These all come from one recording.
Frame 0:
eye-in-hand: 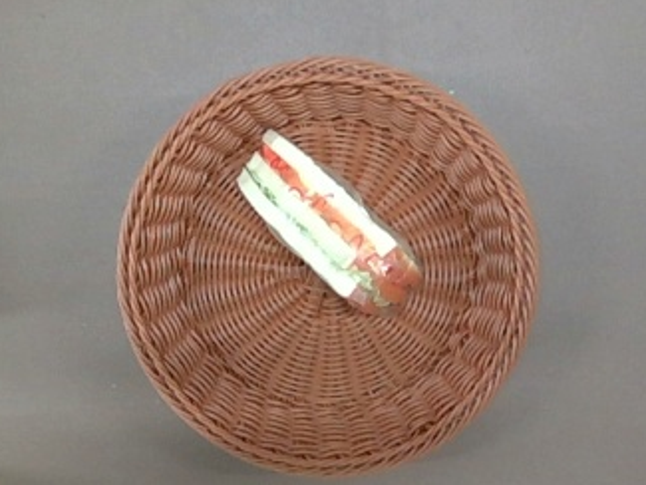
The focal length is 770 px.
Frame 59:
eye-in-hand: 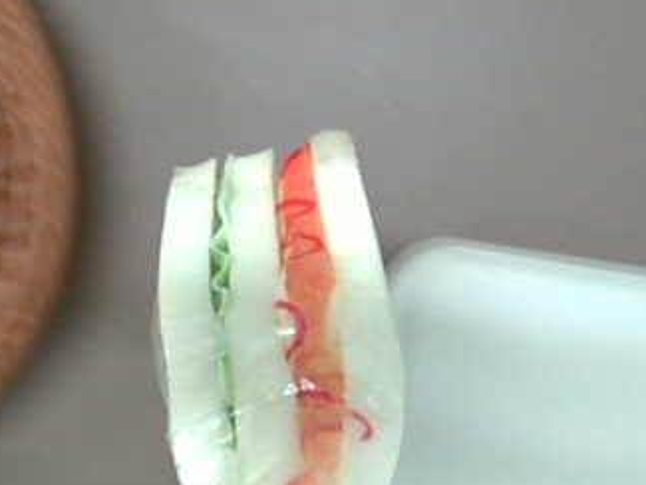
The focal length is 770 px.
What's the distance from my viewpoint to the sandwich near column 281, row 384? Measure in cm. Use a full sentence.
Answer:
The photo places the sandwich near column 281, row 384 at a depth of 14.9 centimetres.
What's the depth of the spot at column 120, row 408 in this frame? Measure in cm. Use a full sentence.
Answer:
The range from the camera to the spot at column 120, row 408 is 39.9 centimetres.
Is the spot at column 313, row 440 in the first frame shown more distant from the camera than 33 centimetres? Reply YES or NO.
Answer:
YES.
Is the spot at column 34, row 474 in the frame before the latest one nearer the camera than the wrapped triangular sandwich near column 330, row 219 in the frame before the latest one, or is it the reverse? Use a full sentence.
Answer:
Of the spot at column 34, row 474 in the frame before the latest one and the wrapped triangular sandwich near column 330, row 219 in the frame before the latest one, nearest the camera position is the wrapped triangular sandwich near column 330, row 219 in the frame before the latest one.
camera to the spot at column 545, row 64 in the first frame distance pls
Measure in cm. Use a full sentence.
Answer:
The z-distance from the camera to the spot at column 545, row 64 in the first frame is 57.8 centimetres.
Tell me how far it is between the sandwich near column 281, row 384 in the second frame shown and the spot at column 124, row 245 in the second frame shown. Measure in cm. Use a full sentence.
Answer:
The actual distance between the sandwich near column 281, row 384 in the second frame shown and the spot at column 124, row 245 in the second frame shown is close to 25.9 centimetres.
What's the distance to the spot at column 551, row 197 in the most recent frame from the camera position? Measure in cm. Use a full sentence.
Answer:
The z-distance from the camera to the spot at column 551, row 197 in the most recent frame is 37.9 centimetres.
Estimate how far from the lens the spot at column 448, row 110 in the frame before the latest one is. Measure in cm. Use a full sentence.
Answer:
The spot at column 448, row 110 in the frame before the latest one sits 52.4 centimetres from the camera.
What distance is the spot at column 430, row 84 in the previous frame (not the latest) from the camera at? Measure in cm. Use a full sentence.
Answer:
The distance from the camera to the spot at column 430, row 84 in the previous frame (not the latest) comes out to 52.4 centimetres.
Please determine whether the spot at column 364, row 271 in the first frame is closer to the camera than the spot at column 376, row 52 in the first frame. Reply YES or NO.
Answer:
YES.
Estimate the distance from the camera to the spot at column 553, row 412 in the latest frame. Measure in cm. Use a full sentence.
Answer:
Looking through the camera, the spot at column 553, row 412 in the latest frame is about 38.7 centimetres away.
